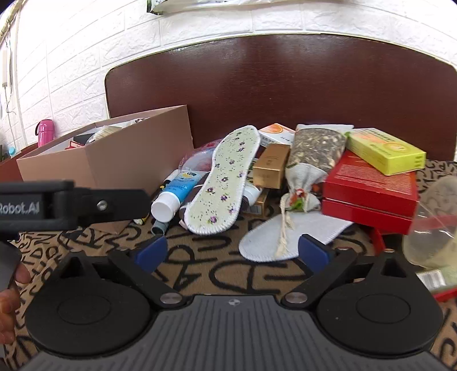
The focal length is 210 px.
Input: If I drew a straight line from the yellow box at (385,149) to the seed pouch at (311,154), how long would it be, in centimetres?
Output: about 9 cm
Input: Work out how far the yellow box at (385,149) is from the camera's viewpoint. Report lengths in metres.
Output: about 0.19 m
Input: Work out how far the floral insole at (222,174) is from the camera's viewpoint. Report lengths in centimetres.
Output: about 26 cm
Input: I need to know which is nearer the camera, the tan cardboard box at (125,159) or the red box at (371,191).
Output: the red box
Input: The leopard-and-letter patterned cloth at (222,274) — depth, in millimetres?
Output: about 180 mm
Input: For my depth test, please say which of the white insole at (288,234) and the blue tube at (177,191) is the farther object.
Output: the blue tube
